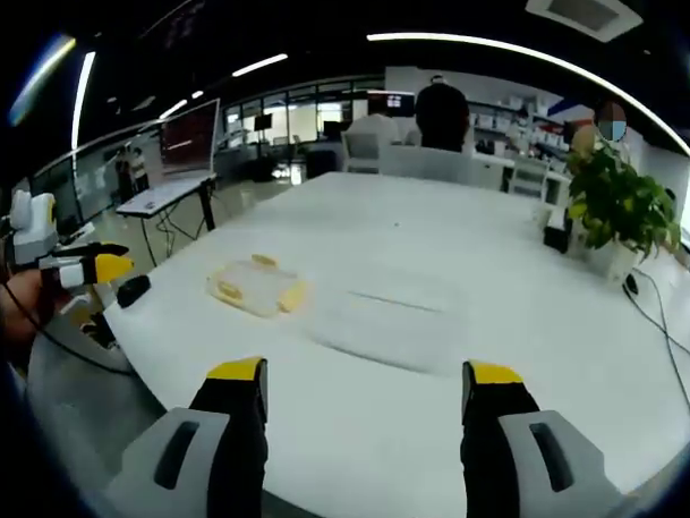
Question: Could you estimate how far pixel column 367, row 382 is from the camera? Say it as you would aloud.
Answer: Twenty-four centimetres

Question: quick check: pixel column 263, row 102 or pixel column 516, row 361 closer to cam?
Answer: Pixel column 516, row 361

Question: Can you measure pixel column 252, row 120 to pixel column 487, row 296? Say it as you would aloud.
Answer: Five hundred ninety-nine centimetres

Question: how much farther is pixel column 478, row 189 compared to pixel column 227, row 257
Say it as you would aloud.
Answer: Forty-four centimetres

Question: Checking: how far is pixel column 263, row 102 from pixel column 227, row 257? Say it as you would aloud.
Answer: Six hundred two centimetres

